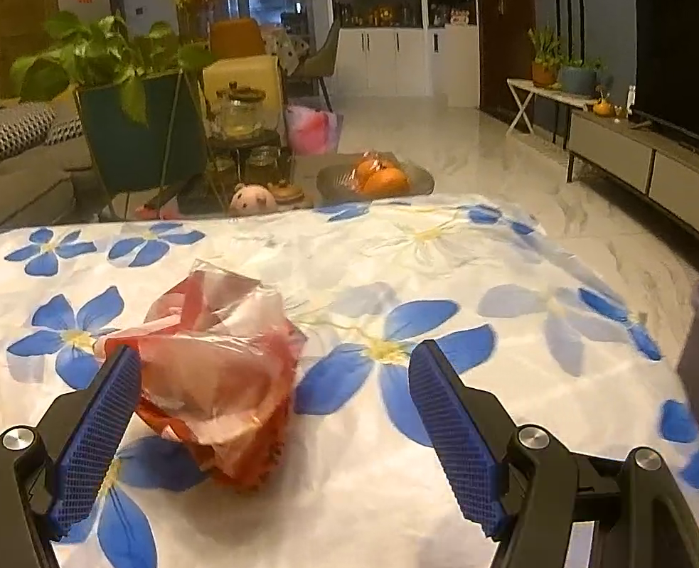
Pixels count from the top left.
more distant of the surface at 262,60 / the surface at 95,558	surface at 262,60
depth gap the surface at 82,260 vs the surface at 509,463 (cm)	26.8
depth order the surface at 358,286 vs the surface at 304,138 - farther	surface at 304,138
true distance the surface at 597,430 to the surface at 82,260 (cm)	40.3
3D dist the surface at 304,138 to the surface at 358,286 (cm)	188.7
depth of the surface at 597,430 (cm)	16.7
